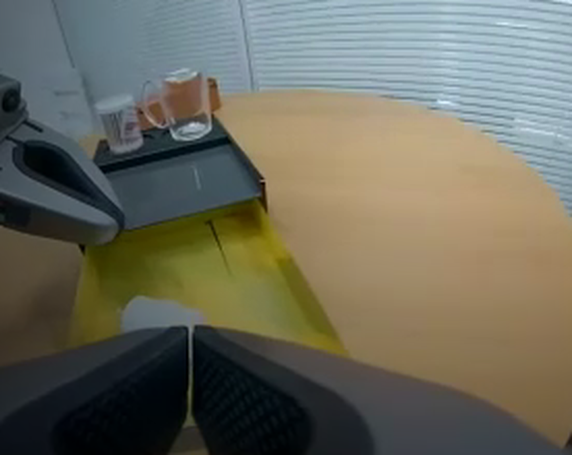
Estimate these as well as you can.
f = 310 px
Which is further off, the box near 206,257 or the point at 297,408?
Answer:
The box near 206,257 is more distant.
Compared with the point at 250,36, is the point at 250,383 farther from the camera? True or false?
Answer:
False
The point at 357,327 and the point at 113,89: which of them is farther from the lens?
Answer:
Farther: the point at 113,89
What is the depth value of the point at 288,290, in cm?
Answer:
It's 30.2 cm away.
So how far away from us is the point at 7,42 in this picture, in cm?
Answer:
It's roughly 101.1 cm from the lens.
